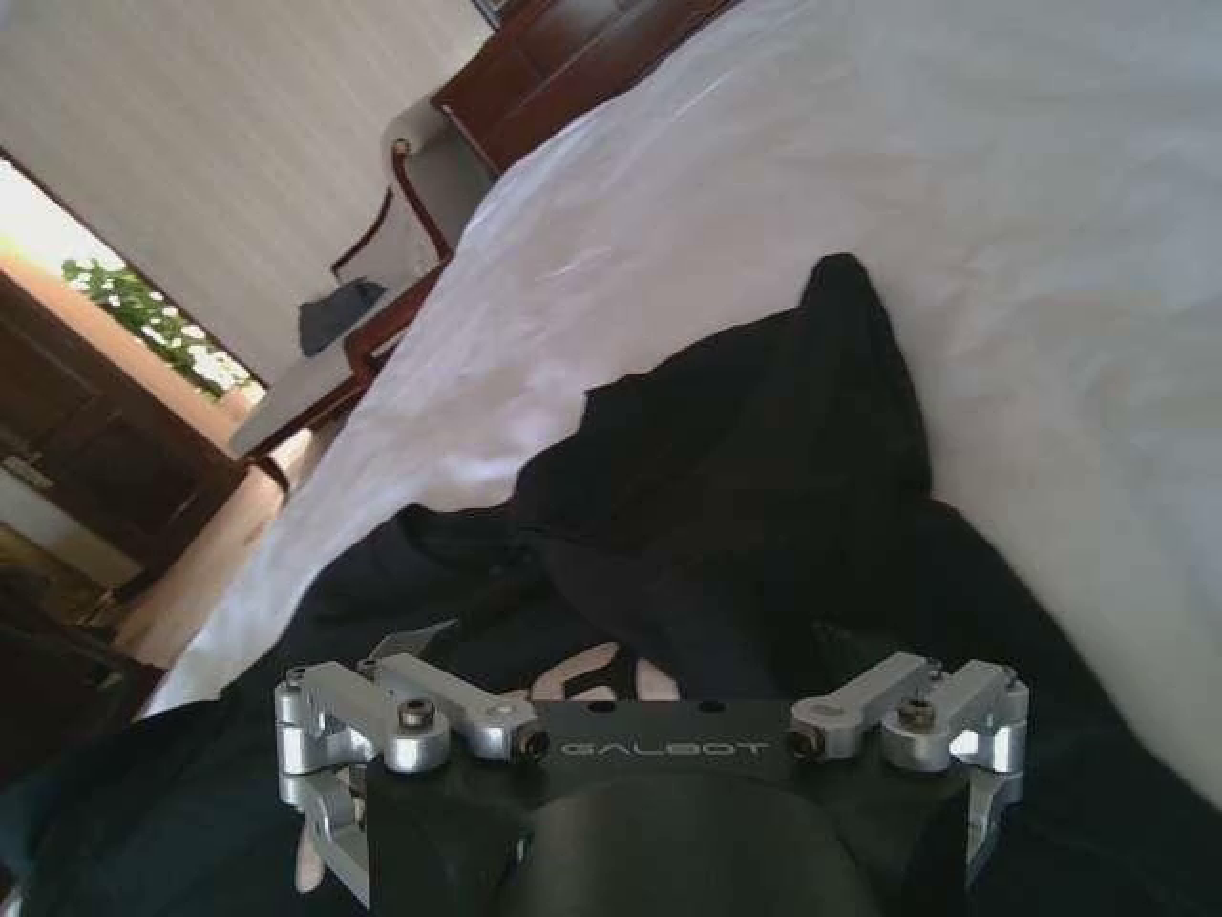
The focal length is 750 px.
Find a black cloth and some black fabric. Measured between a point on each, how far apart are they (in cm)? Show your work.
Black cloth: at (736, 520), depth ≈ 27.1 cm
Black fabric: at (329, 316), depth ≈ 355.9 cm
Gap across the image ≈ 153.1 cm
Depth gap = 355.9 − 27.1 = 328.8 cm
Straight-line distance = √(gap across the image² + depth gap²) = √(153.1² + 328.8²) = 362.7 cm
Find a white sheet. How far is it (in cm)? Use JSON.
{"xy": [1012, 157], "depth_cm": 34.0}
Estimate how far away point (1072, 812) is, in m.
0.148
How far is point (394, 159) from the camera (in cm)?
264.3
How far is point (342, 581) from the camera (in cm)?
45.7
